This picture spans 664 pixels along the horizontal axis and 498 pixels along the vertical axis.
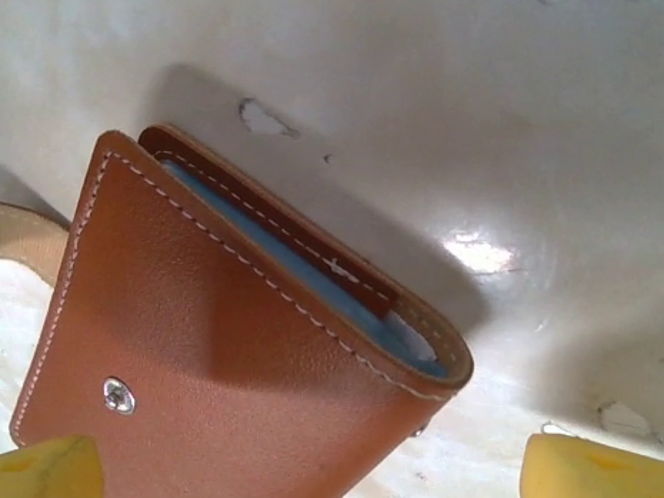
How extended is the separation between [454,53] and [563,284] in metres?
0.041

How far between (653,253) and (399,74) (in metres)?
0.047

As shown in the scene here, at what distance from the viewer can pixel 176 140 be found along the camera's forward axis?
0.346ft

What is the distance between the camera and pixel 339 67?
9.1 centimetres

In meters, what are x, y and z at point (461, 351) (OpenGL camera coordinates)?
(0.022, -0.018, -0.097)

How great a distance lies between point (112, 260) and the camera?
4.11 inches

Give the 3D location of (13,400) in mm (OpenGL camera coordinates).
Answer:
(-104, -49, -178)

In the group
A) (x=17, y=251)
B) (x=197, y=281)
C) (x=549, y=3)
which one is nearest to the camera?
(x=549, y=3)

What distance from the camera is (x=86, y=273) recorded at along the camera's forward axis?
109 mm

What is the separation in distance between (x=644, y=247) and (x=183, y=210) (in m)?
0.072

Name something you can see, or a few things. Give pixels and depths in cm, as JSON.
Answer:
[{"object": "holder", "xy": [237, 373], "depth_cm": 10.0}]

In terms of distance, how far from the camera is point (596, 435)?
0.335ft

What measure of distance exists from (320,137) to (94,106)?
0.050 metres

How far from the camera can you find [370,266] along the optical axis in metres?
0.102

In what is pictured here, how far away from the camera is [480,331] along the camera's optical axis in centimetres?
10.2

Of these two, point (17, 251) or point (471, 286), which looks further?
point (17, 251)

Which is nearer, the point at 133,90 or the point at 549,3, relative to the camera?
the point at 549,3

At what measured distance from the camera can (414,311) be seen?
100mm
